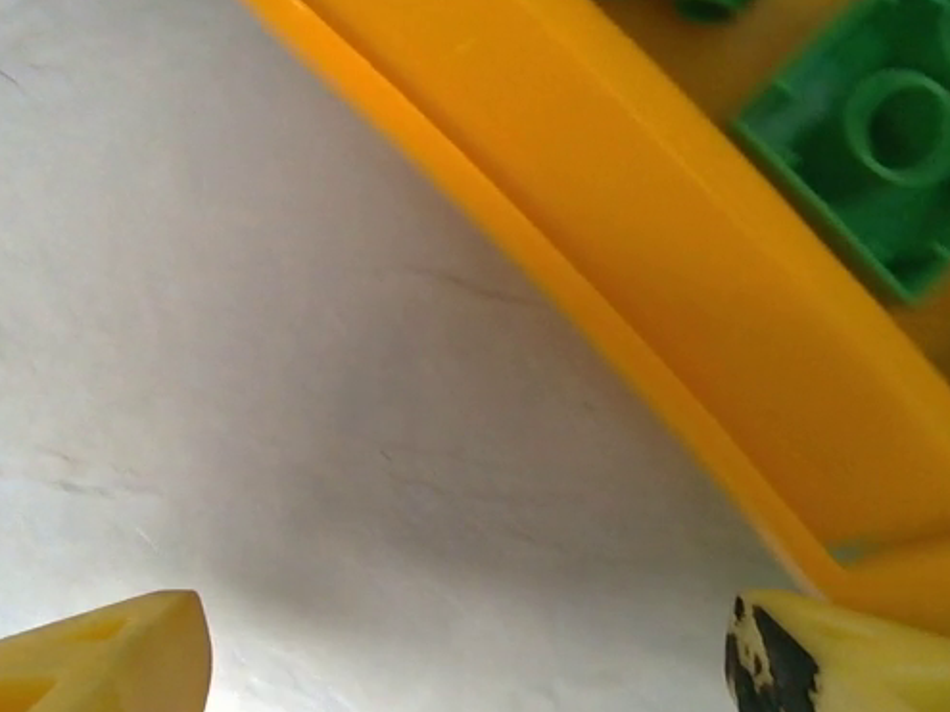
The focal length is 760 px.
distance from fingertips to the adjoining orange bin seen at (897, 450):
0.052m.
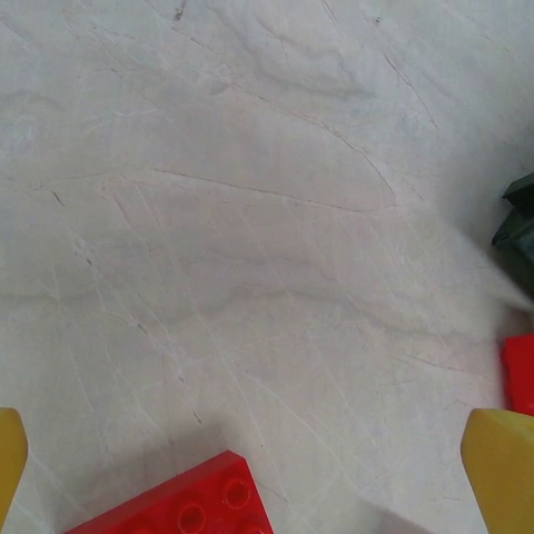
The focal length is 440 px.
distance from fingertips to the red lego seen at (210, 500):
0.061m.
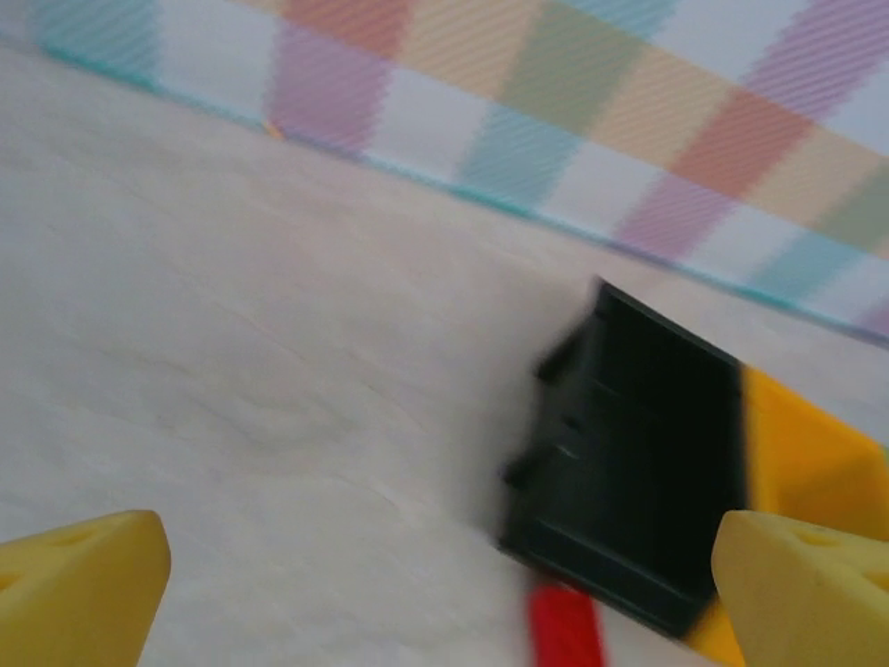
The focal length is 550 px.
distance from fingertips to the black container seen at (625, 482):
0.315m.
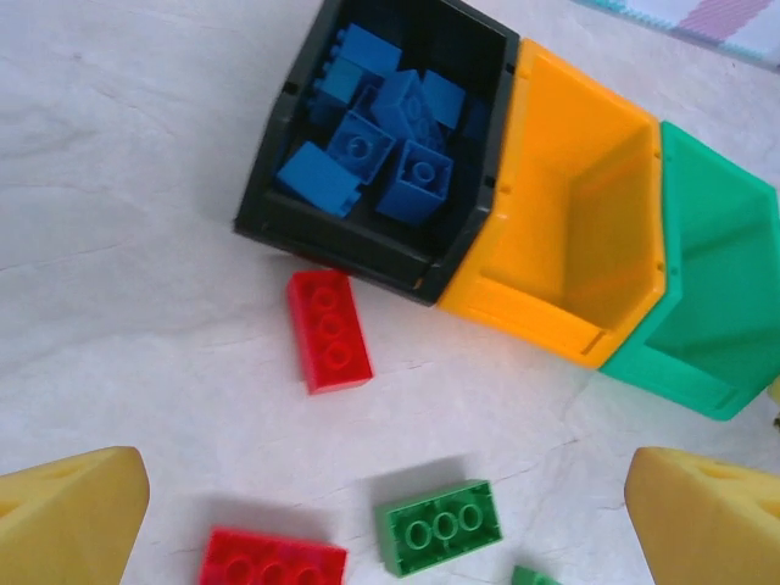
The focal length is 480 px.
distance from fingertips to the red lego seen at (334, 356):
0.161m.
